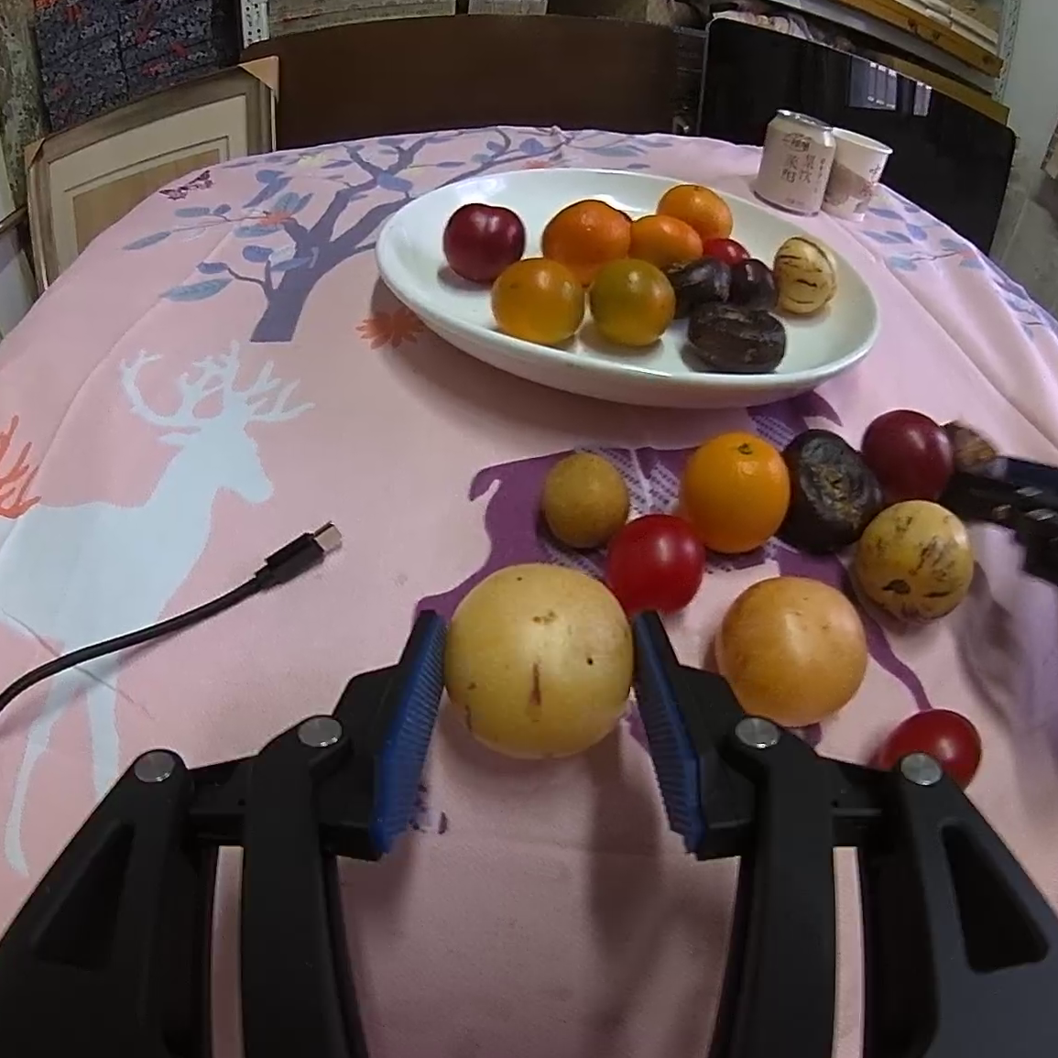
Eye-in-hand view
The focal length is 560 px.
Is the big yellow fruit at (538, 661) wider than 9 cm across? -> nope
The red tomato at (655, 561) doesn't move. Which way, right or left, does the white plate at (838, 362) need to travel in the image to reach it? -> left
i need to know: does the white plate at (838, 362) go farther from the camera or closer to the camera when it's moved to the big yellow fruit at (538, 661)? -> closer
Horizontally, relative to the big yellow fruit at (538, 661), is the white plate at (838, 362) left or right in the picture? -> right
